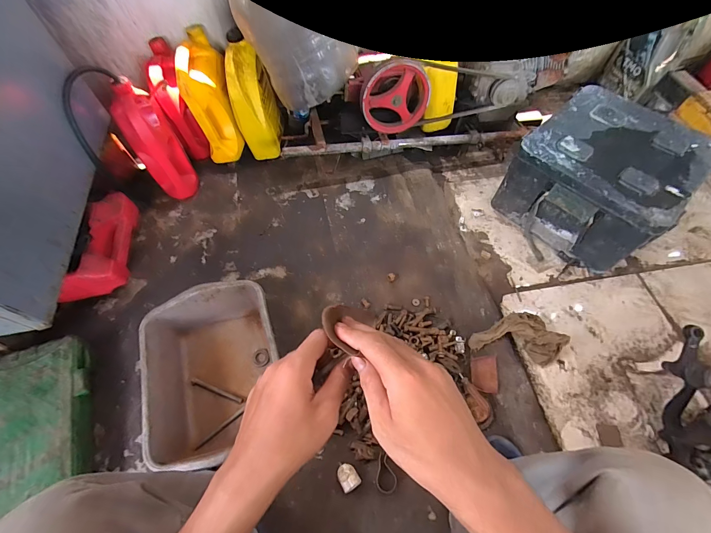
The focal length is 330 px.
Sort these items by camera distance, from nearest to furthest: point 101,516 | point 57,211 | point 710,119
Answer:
1. point 101,516
2. point 57,211
3. point 710,119

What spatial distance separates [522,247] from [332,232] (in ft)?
1.80

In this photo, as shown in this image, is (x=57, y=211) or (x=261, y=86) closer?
(x=57, y=211)

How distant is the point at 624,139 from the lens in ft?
2.71

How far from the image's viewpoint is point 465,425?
0.23m

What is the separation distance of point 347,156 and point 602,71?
1024 mm

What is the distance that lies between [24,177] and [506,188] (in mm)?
1108

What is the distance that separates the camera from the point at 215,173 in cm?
106.2

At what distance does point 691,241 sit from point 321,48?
114.9 centimetres

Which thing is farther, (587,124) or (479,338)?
(587,124)

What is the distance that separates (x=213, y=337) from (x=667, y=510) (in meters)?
0.79

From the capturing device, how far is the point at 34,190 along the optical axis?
2.127 ft

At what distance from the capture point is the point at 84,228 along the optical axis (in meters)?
0.78

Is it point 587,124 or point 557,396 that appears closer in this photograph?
point 557,396

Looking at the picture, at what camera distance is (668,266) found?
0.90 meters

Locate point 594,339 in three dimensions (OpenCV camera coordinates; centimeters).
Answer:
(58.5, 17.8, 79.5)

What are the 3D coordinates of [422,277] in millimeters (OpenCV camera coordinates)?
(178, 29, 861)

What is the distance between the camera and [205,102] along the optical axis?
0.89 meters

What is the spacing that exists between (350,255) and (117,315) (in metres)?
0.62

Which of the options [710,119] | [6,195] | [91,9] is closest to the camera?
[6,195]

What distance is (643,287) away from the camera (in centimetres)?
86.1

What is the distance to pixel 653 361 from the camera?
76.5 centimetres

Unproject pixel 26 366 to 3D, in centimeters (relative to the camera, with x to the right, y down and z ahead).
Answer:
(-70.7, 21.4, 69.9)
